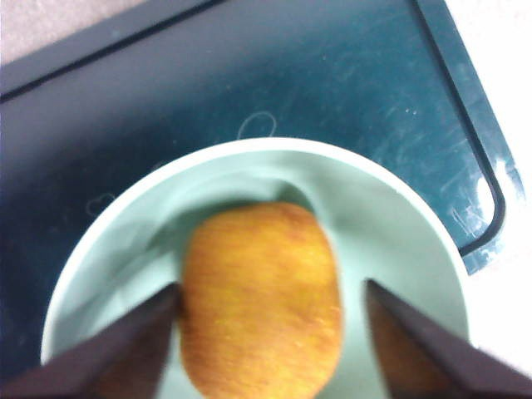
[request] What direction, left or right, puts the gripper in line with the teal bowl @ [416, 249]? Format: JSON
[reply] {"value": "right"}
